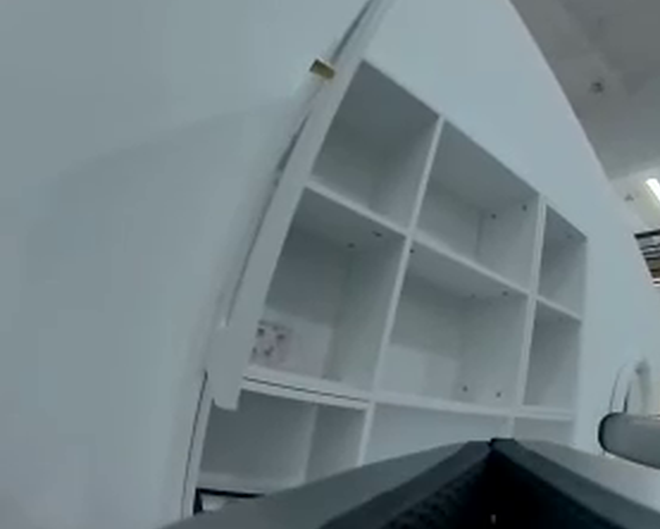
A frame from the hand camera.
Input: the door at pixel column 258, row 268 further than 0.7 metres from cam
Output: No
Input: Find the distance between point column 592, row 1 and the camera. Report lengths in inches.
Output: 115.9
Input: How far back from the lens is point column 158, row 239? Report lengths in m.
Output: 0.750
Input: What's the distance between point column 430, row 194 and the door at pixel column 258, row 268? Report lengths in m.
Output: 0.826
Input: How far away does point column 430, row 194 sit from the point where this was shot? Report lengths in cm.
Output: 102.0
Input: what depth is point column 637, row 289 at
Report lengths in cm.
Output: 158.1
